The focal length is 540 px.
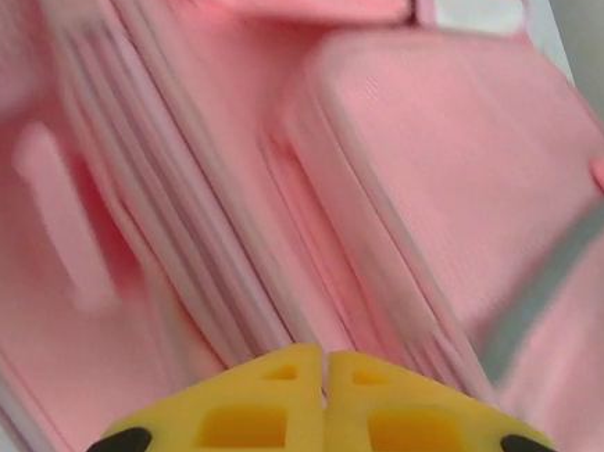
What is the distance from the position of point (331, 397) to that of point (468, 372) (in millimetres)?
57

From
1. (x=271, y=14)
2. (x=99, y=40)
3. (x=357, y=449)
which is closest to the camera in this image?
(x=357, y=449)

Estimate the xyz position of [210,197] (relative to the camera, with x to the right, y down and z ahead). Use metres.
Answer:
(-0.018, -0.006, 0.106)

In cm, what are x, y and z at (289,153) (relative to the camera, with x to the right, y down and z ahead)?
(-0.3, -1.7, 12.3)

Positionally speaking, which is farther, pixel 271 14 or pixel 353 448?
pixel 271 14

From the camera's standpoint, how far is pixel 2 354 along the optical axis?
0.515ft

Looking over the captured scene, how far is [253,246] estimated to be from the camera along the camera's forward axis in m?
0.107

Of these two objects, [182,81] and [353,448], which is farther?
[182,81]

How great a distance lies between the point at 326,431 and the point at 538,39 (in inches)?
21.14

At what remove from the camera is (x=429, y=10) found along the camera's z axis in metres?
0.216

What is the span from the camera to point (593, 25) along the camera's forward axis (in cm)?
56.7

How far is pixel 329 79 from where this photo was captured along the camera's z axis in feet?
0.408

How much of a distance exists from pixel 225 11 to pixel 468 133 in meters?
0.085

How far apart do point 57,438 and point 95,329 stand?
0.111ft

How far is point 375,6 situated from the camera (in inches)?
6.36

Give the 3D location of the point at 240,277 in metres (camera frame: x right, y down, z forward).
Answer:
(-0.012, 0.010, 0.108)

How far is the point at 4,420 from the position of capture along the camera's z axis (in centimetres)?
16.5

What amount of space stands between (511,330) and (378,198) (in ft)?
0.178

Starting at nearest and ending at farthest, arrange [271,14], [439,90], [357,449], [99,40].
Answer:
[357,449], [99,40], [271,14], [439,90]

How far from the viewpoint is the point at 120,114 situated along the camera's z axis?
0.103m

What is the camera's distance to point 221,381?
3.08 inches

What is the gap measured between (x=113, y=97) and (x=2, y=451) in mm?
124

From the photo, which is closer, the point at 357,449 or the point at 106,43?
the point at 357,449
